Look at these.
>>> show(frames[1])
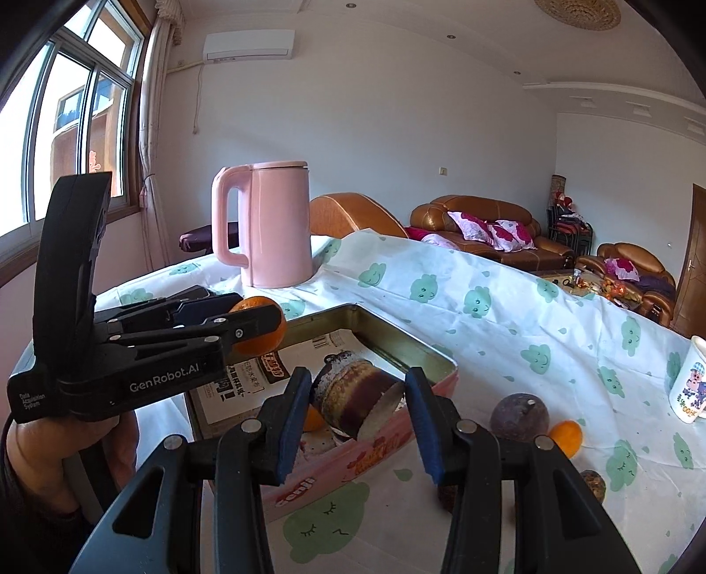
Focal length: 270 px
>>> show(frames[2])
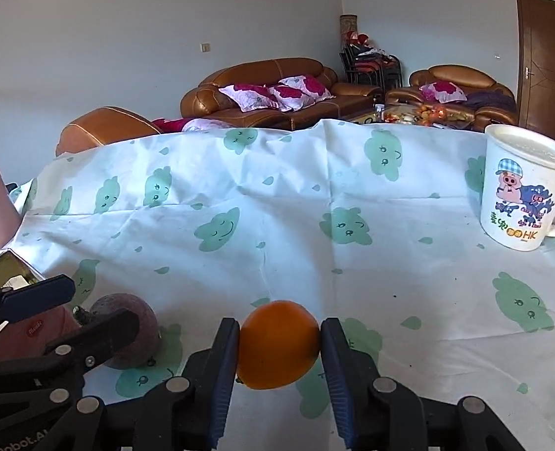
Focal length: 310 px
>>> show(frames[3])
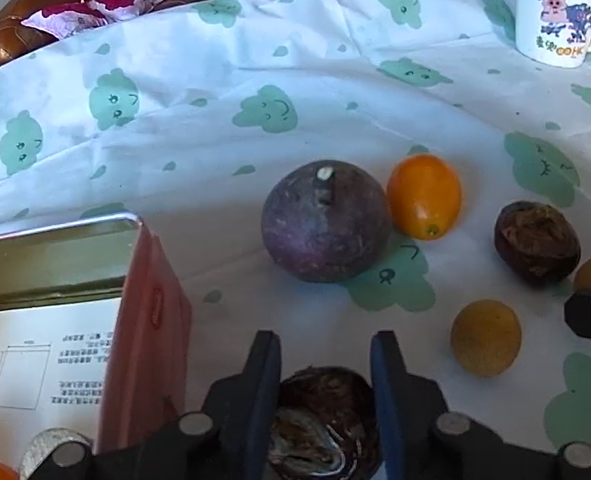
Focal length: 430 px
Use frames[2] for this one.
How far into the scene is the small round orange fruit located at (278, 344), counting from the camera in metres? 0.11 meters
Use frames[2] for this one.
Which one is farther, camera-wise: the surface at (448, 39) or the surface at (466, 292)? the surface at (448, 39)
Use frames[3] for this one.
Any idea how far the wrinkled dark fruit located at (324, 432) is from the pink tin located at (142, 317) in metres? 0.06 meters
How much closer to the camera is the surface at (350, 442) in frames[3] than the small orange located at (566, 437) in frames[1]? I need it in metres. 0.04 meters
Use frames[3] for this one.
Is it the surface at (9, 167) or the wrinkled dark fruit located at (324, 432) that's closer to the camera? the wrinkled dark fruit located at (324, 432)
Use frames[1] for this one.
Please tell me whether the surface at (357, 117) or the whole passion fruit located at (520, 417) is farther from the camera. the surface at (357, 117)
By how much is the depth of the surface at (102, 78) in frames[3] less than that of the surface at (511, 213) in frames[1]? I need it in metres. 2.54 meters
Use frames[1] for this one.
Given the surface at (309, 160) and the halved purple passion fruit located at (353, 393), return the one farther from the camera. the surface at (309, 160)
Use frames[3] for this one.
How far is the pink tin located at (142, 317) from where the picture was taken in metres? 0.12 meters
